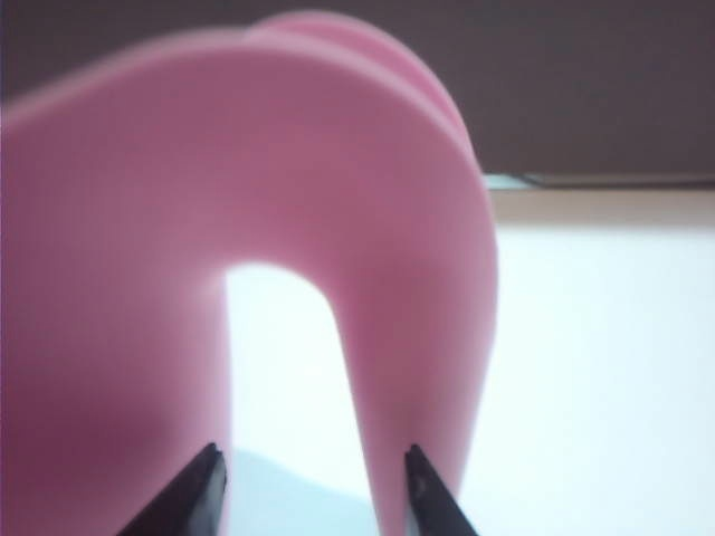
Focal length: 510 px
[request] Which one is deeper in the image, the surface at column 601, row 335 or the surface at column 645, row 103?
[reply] The farther one is the surface at column 645, row 103.
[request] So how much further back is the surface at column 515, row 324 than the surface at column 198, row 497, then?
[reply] 287 mm, approximately.
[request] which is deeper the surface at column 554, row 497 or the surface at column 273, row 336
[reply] That would be the surface at column 273, row 336.
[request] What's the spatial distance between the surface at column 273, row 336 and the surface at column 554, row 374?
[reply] The distance is about 196 mm.
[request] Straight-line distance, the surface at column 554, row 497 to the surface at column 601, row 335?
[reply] Around 144 mm, point to point.
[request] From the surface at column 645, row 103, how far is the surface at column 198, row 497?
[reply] approx 589 mm
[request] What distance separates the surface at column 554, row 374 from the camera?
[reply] Maybe 318 mm.
